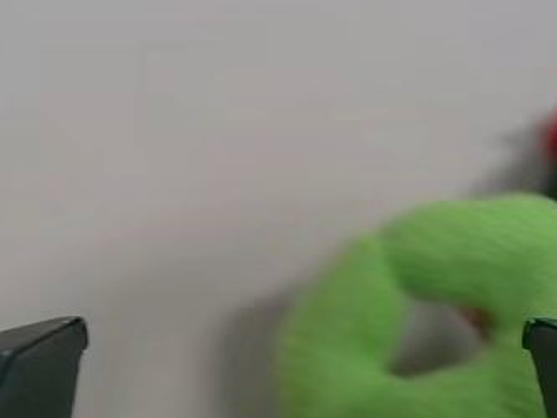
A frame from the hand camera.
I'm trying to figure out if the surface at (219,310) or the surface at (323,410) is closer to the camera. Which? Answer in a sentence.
When the surface at (219,310) and the surface at (323,410) are compared by distance to the camera, the closer is the surface at (323,410).
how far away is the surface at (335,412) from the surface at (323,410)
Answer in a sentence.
A straight line from the surface at (323,410) to the surface at (335,412) would be 0.002m long.
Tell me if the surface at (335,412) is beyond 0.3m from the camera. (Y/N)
N
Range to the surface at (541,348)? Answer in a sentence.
Along the camera's viewing axis, the surface at (541,348) is 0.098m out.
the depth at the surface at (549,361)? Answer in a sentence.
In camera coordinates, the surface at (549,361) has a depth of 0.096m.
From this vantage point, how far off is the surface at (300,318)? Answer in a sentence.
The surface at (300,318) is at a depth of 0.128m.
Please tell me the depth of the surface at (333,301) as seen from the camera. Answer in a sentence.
From where the picture was taken, the surface at (333,301) is about 0.127m away.
